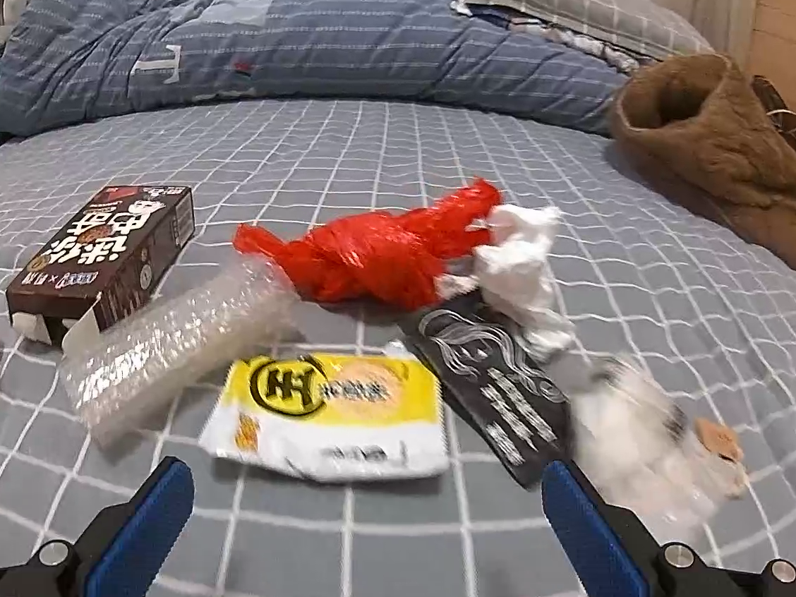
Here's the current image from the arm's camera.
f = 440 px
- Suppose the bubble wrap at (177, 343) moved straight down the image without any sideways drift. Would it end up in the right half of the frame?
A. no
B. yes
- A
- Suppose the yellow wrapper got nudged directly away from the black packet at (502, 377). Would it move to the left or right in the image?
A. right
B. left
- B
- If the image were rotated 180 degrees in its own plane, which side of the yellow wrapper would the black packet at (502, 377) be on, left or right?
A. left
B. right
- A
